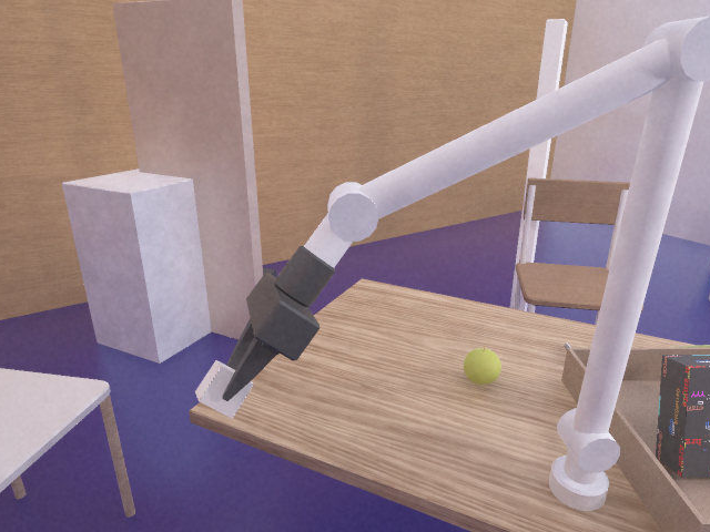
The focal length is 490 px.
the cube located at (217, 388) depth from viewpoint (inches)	22.4
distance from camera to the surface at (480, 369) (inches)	35.8
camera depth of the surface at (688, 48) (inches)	17.8
